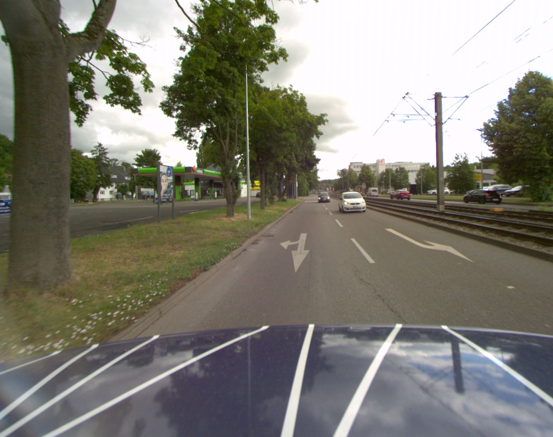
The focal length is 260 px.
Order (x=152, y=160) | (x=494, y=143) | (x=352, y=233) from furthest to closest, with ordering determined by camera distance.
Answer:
(x=152, y=160), (x=494, y=143), (x=352, y=233)

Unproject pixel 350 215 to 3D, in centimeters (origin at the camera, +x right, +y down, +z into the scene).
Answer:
(503, -16, 1689)

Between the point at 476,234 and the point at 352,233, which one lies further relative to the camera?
the point at 352,233

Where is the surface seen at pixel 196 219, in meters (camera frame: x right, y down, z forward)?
(-3.64, 0.01, 12.84)

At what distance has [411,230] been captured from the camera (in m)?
9.79

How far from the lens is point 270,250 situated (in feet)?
26.5

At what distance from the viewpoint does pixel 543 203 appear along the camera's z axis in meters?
19.2

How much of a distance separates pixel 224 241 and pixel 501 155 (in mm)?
26757

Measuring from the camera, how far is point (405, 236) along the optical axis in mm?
8731

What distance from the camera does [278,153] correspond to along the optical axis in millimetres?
16554

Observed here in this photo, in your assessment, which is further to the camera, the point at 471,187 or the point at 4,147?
the point at 471,187

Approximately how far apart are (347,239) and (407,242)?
2.06 meters

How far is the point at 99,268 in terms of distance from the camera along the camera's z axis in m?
5.50

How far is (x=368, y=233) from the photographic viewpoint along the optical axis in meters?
9.96

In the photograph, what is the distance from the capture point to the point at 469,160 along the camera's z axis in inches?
1529

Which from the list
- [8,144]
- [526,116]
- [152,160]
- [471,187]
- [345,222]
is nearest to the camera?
[8,144]

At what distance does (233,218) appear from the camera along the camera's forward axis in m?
13.7

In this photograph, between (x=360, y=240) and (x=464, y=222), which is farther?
(x=464, y=222)

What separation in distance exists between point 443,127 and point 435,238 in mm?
10191

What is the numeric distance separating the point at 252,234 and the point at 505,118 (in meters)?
25.1

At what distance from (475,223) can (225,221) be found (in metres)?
11.3

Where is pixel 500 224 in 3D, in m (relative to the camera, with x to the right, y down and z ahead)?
(9.21, 0.27, 9.50)

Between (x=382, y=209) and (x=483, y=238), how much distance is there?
1218 centimetres
